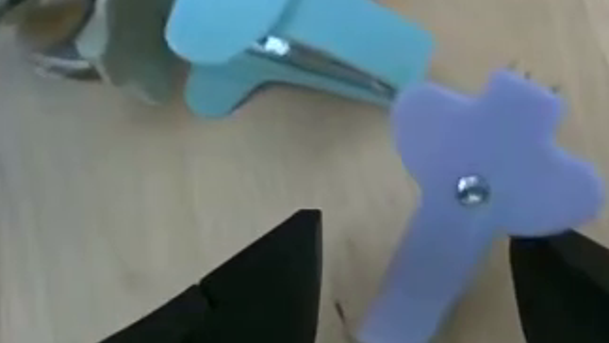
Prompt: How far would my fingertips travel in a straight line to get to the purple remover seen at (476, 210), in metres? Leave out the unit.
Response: 0.020

